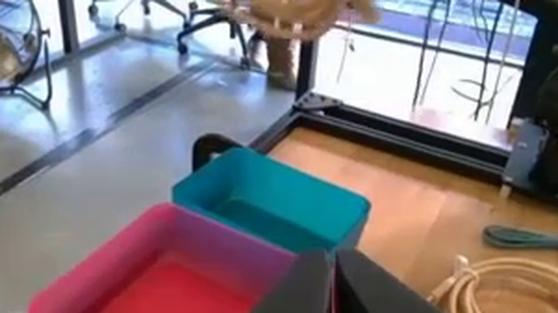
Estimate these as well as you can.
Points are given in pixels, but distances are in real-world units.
distance point (308, 84) to point (416, 234) = 1.94 meters
point (325, 308) depth value = 0.08 meters
distance from point (0, 15) to point (34, 91) = 0.37 meters
how much farther point (112, 63) is than point (0, 15) = 0.50 meters
distance from point (325, 308) to point (442, 260) = 0.62 meters
point (34, 91) z distance from camera = 2.81 meters
distance from camera to point (416, 234) = 0.70 meters
